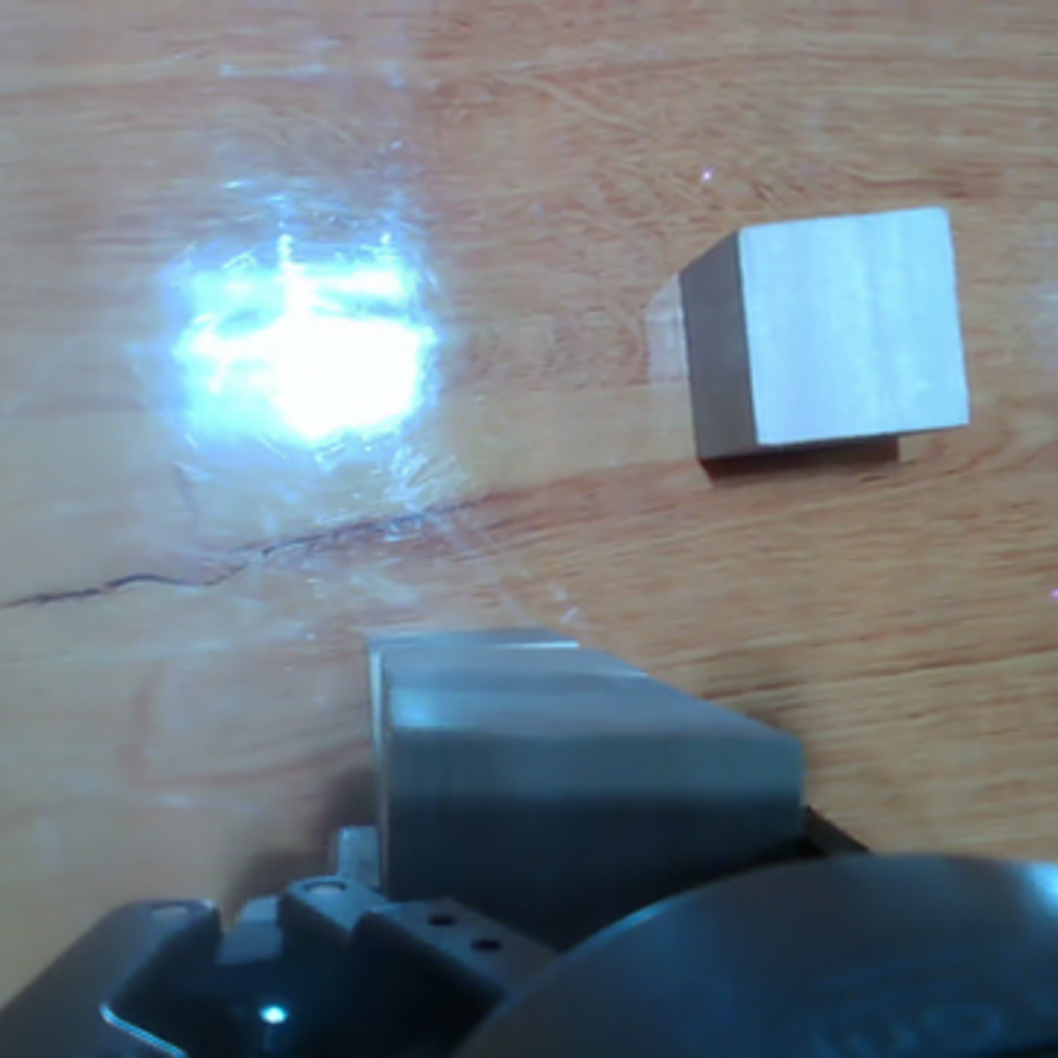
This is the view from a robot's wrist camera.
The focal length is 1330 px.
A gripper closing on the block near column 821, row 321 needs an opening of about 78 millimeters.
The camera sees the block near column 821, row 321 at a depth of 364 millimeters.
